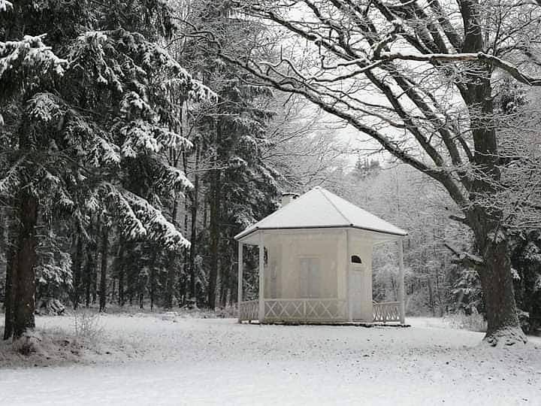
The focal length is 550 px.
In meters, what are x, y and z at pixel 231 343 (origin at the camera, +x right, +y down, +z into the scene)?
(-0.98, 3.54, 13.98)

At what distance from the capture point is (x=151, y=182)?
1134 centimetres

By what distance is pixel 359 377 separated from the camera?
8789mm

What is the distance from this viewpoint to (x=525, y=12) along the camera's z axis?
32.2 ft

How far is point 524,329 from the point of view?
20.7 metres

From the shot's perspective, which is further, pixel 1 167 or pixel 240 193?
pixel 240 193

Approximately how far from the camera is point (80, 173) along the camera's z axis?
10.6 metres

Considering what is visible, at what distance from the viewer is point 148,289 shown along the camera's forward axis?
36719mm

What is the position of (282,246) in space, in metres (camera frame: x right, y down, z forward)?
(0.46, 1.75, 22.02)

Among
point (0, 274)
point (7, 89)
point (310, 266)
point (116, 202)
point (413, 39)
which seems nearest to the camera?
point (7, 89)

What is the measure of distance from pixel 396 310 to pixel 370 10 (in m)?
14.8

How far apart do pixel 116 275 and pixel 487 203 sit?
3158 cm

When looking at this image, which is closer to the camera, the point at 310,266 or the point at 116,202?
the point at 116,202

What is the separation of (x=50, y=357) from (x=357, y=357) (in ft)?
19.5

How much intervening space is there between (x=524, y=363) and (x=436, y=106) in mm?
5398

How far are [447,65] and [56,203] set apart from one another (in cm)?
757

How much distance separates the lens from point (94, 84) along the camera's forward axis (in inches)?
409

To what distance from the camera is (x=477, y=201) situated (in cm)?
1129

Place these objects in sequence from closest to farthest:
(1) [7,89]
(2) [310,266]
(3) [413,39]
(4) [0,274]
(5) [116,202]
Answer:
(1) [7,89], (5) [116,202], (3) [413,39], (2) [310,266], (4) [0,274]

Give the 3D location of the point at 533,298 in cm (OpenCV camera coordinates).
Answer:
(980, 354, 2059)

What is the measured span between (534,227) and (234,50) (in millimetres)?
7767

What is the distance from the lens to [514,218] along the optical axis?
1201 centimetres

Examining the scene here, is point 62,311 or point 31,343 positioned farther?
point 62,311
